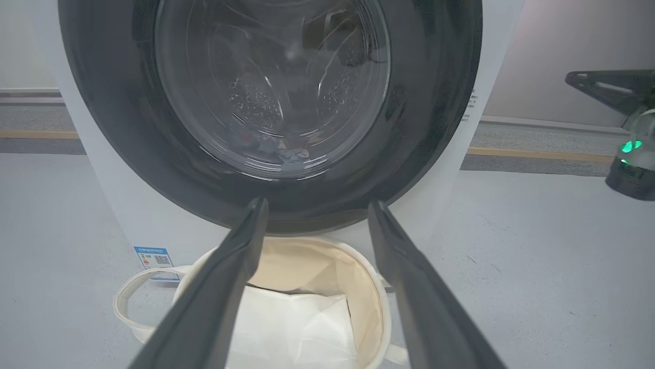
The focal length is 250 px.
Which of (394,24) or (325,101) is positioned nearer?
(394,24)

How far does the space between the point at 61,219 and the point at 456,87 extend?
115.1 centimetres

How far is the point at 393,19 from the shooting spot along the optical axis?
0.931ft

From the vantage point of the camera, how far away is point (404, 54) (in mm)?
299

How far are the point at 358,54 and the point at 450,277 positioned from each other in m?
0.61

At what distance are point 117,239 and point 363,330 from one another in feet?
2.44

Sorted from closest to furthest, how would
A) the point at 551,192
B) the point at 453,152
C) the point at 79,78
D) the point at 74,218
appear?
the point at 79,78 < the point at 453,152 < the point at 74,218 < the point at 551,192

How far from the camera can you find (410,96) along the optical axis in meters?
0.32

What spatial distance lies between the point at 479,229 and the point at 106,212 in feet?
4.05

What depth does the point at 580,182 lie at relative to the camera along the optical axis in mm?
1099

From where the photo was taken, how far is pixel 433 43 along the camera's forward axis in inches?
11.16

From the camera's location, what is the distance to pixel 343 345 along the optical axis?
0.43 meters

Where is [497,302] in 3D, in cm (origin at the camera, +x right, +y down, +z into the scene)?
(42.1, 30.1, 60.3)

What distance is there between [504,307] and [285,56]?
0.73 meters

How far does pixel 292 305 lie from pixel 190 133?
1.203 ft

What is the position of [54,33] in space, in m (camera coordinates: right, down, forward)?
(-0.335, -0.181, 0.289)

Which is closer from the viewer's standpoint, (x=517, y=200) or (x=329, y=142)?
(x=329, y=142)

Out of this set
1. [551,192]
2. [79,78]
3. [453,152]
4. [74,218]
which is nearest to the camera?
[79,78]

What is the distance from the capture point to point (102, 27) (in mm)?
272

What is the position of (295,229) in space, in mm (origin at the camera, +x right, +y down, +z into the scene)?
(-50, 82, 414)

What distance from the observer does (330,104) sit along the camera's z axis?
387 mm

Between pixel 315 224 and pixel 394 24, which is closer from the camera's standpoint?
pixel 394 24

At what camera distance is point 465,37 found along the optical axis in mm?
272
